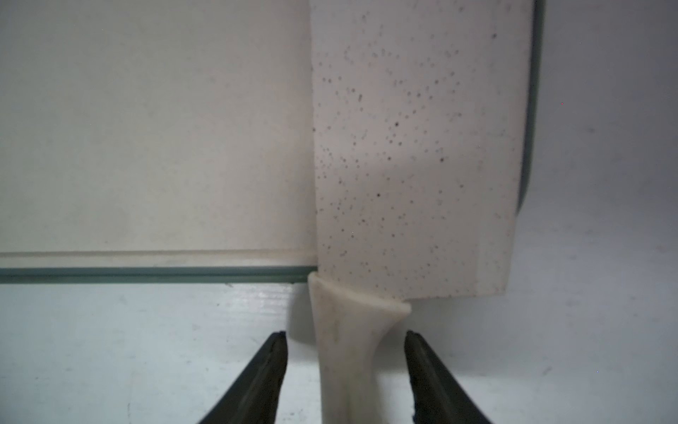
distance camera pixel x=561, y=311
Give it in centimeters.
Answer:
9.4cm from the camera.
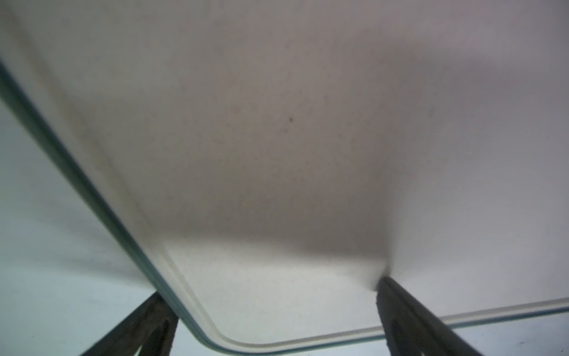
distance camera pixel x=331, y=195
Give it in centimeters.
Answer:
6.7cm from the camera.
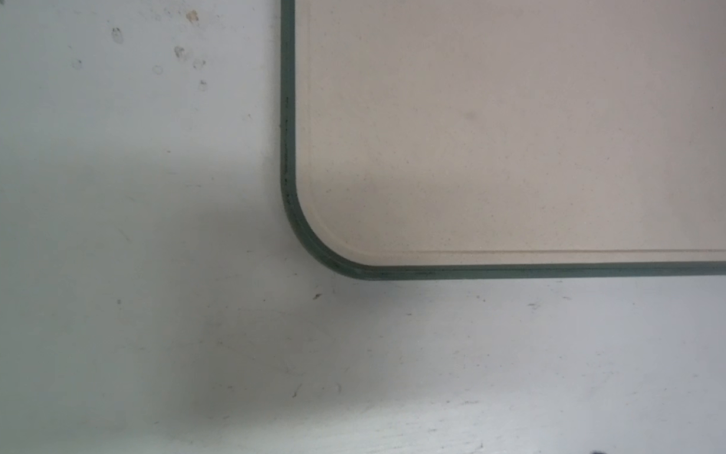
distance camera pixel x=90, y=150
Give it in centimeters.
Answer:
15.2cm from the camera.
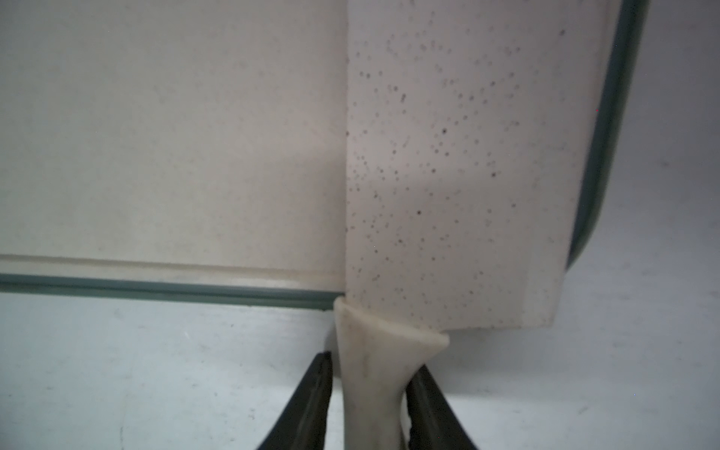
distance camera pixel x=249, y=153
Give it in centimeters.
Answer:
7.9cm from the camera.
